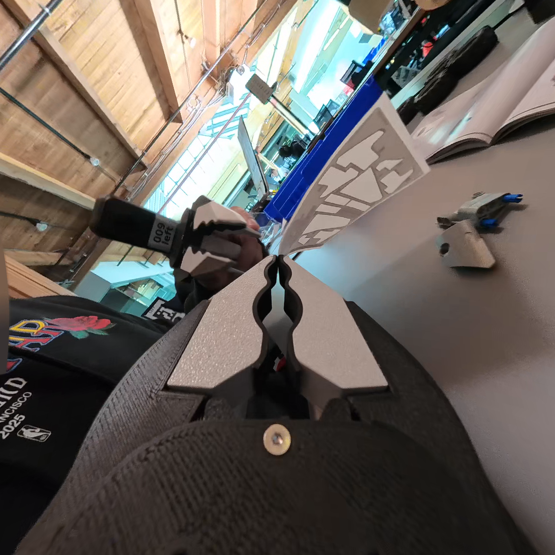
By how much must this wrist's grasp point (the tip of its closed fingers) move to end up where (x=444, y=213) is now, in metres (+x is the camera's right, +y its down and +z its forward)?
(0.142, -0.040, 0.045)

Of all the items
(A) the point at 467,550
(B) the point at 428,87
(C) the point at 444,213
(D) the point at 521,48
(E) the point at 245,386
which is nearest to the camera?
(A) the point at 467,550

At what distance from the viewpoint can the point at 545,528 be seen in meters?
0.072

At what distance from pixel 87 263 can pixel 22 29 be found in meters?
3.705

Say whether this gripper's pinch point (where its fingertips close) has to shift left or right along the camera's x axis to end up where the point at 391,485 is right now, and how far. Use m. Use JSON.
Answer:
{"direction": "right", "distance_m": 0.021}

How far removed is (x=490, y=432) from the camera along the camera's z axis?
9.4 centimetres

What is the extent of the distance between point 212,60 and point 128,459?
6.513m

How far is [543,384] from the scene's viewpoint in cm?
9.0

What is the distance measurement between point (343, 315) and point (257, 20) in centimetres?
734.8

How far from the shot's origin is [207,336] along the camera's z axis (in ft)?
0.258

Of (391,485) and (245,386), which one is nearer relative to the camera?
(391,485)

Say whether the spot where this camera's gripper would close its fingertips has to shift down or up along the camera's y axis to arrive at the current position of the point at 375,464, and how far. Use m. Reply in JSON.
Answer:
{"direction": "down", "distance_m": 0.052}

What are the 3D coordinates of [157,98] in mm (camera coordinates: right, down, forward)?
(-2199, -3286, 4273)

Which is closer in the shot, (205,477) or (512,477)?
(205,477)

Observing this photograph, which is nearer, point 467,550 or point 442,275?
point 467,550

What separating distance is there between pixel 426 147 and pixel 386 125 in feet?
0.836

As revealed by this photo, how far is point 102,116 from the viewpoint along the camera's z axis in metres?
3.264

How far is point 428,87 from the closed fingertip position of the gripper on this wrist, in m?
0.446

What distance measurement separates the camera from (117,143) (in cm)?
407.1

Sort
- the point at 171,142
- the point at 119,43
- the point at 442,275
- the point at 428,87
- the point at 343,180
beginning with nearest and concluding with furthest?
the point at 343,180 → the point at 442,275 → the point at 428,87 → the point at 119,43 → the point at 171,142

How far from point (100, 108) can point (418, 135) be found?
410.0 centimetres

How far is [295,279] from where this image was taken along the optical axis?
0.353ft

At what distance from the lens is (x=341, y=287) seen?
0.873ft

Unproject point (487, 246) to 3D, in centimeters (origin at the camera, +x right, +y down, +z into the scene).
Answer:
(13.1, -1.9, 14.5)

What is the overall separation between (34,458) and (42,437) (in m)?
0.012

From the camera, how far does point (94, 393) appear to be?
0.582 feet

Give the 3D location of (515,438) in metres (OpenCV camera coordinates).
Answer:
(0.090, 0.061, 0.088)
